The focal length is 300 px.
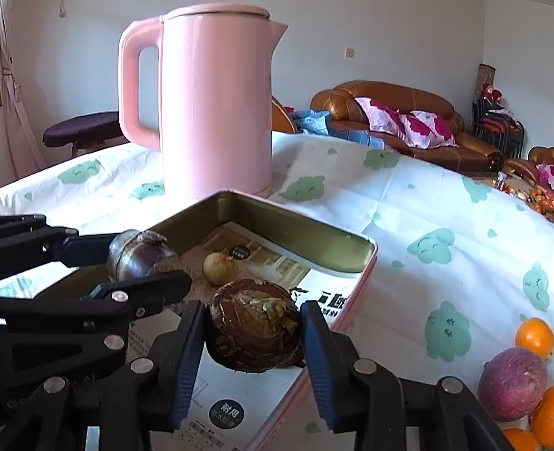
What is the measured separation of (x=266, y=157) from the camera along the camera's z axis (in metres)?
0.351

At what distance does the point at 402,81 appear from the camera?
2835 millimetres

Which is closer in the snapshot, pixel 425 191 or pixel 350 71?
pixel 425 191

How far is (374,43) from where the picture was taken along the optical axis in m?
2.518

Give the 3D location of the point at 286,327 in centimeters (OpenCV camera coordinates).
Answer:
(0.4, 3.8, 10.9)

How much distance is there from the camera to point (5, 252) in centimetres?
9.9

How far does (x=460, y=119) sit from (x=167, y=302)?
390.4 cm

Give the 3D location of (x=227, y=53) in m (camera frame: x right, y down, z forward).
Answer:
(-0.046, -0.170, 0.259)

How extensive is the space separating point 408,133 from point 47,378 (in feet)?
8.668

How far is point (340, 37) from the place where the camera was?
2.378 meters

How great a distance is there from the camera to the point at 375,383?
69mm

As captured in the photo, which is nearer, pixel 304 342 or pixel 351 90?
pixel 304 342

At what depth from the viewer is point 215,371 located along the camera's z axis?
162 mm

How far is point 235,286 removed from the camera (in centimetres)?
12.0

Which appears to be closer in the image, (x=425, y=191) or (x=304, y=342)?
(x=304, y=342)

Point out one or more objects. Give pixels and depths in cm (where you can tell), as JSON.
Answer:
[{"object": "small yellowish fruit", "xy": [220, 268], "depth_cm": 21.5}, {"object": "tablecloth", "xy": [417, 207], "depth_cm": 33.0}, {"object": "tall pink kettle", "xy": [217, 104], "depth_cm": 28.5}, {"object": "purple fruit", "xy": [513, 383]}]

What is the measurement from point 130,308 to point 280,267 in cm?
15.7

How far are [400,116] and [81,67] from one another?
8.641 ft
